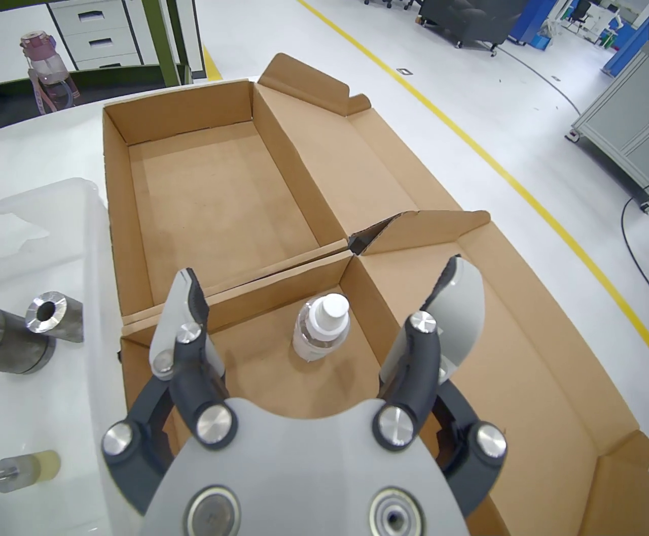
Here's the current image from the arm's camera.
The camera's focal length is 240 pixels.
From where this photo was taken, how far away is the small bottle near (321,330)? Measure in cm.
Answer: Approx. 15.5 centimeters.
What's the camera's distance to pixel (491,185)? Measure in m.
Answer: Approx. 1.422 meters.
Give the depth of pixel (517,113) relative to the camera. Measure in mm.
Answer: Approx. 2019 millimeters.
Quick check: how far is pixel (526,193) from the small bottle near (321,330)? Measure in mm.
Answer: Approx. 1895 millimeters.
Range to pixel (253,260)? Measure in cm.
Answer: Approx. 29.8 centimeters.
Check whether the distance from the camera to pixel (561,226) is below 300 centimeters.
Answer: Yep.
